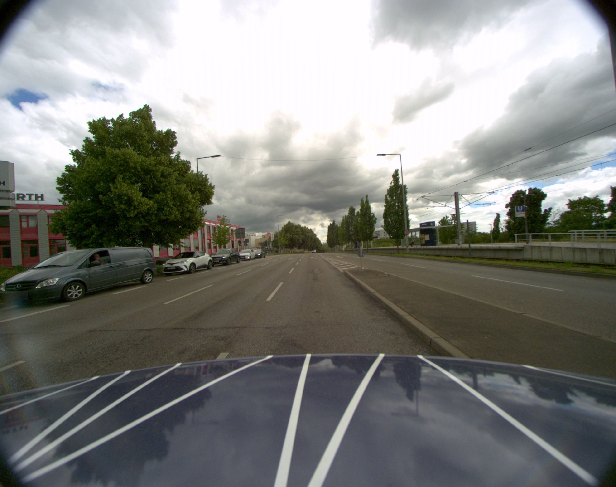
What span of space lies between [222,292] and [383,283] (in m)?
6.06

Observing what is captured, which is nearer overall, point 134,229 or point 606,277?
point 606,277

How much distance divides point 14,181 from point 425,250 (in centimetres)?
4029

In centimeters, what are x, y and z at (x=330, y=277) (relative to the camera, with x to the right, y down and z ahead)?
(106, 159, 1103)

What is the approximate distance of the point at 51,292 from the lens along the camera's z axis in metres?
6.77

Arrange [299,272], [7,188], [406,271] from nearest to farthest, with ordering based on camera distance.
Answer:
[406,271] < [299,272] < [7,188]

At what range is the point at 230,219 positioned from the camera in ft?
182

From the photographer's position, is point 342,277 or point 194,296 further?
point 342,277

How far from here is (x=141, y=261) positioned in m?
10.3

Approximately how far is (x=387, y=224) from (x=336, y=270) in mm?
15307

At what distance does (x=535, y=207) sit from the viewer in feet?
130

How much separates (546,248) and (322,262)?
16.3 metres

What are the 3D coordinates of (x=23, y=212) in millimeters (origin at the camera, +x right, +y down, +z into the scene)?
(-32439, -3802, 24578)

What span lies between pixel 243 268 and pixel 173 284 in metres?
7.09

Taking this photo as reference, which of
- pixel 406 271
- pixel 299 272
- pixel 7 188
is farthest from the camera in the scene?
pixel 7 188

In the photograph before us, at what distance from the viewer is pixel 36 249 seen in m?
26.1

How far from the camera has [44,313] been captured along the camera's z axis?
6.45 metres

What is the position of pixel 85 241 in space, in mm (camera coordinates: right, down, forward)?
(-14219, -283, 13726)

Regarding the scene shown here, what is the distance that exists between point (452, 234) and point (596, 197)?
39980mm

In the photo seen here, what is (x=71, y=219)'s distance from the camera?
1265 centimetres

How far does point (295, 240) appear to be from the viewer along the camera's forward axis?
75.3m

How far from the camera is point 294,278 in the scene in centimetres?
1094

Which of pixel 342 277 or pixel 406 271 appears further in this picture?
pixel 406 271
